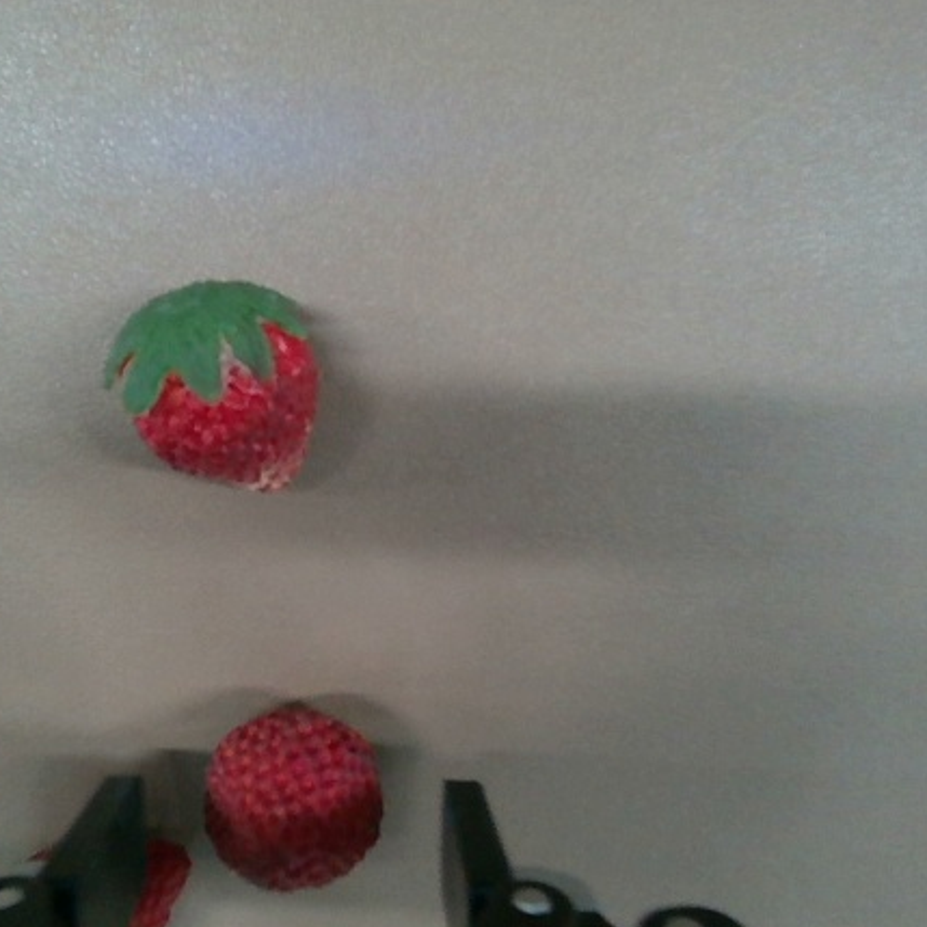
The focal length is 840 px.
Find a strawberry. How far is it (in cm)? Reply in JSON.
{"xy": [215, 368], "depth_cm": 11.5}
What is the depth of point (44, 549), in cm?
15.2
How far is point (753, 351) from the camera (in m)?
0.146
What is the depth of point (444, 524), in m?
0.153
